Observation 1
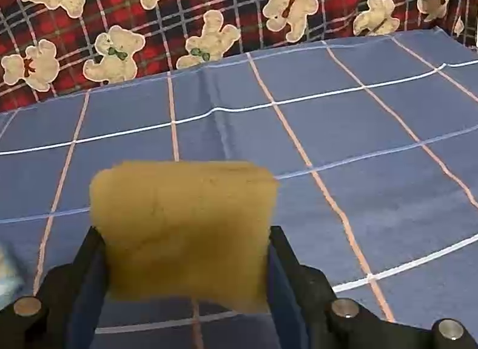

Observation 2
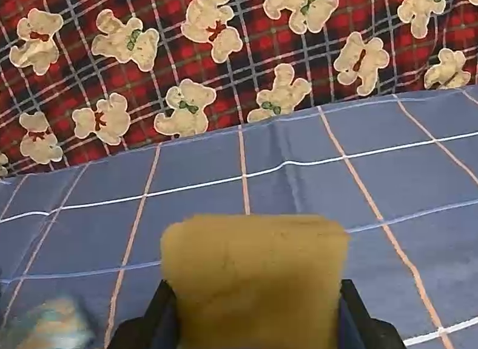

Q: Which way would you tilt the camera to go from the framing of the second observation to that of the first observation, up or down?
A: down
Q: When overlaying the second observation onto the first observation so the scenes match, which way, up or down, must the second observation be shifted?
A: up
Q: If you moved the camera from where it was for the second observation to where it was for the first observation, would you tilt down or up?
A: down
